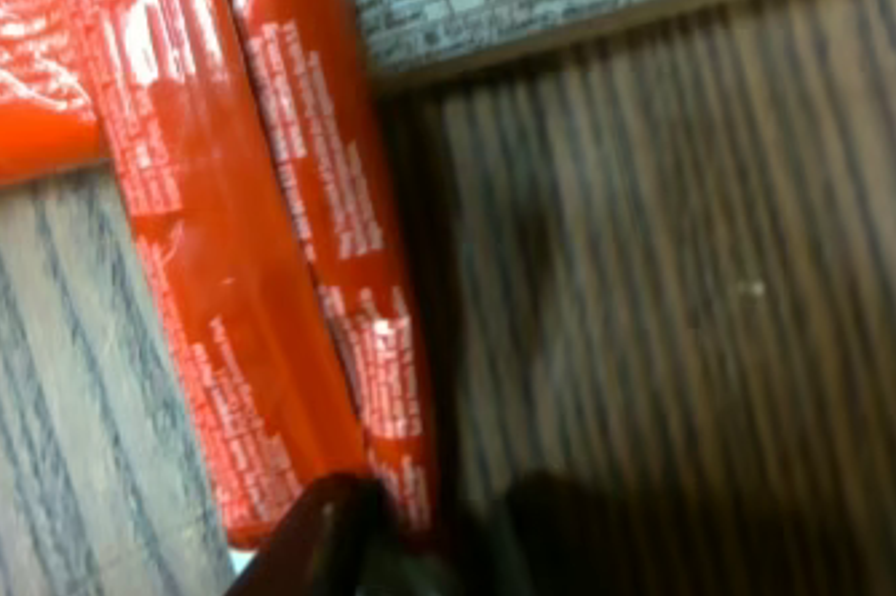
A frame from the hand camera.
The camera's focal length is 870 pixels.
Where is the package at column 247, row 268 relative to my fingertips, in my own frame? Reply in plain English. -> Seen from the gripper's frame, the fingertips reach the package at column 247, row 268 by moving 1.8 centimetres to the left, 3.0 centimetres up and 0.4 centimetres forward.
